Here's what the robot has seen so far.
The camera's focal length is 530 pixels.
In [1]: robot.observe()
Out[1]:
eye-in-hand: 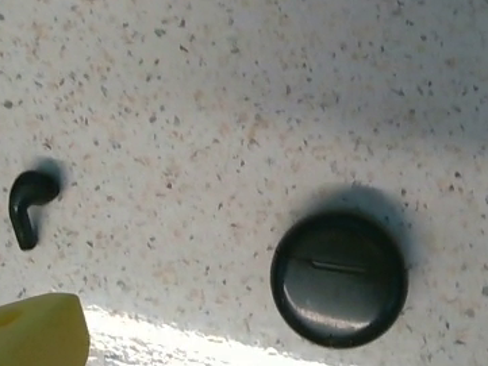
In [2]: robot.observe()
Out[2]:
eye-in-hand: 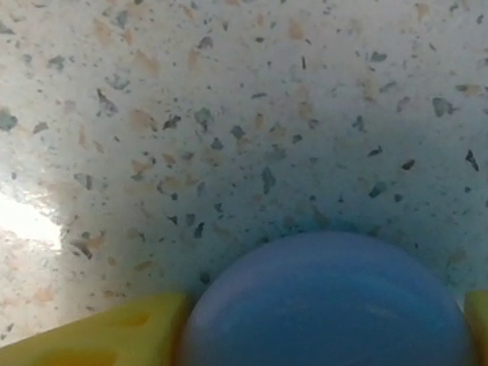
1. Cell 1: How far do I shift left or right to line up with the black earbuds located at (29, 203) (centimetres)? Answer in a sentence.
The lateral move that lines the hand up with the black earbuds located at (29, 203) is 11.5 centimeters to the left.
